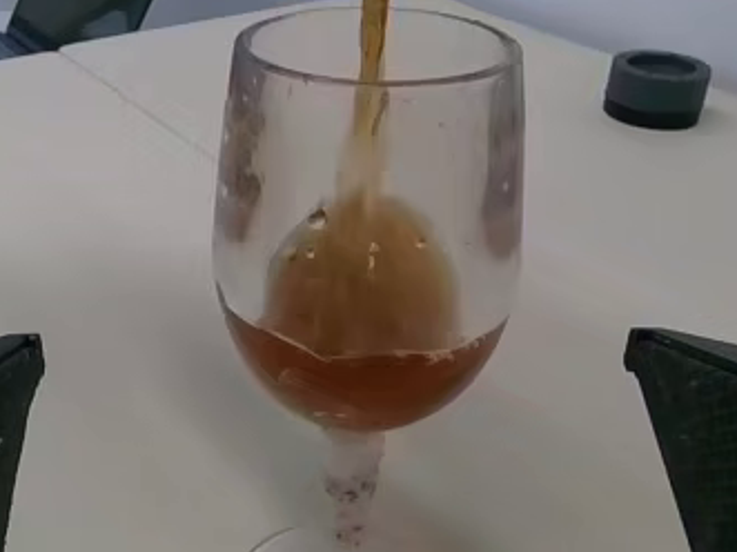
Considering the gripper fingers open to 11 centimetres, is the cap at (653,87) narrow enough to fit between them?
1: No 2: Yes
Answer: 2: Yes
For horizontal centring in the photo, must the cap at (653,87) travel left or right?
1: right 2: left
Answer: 2: left
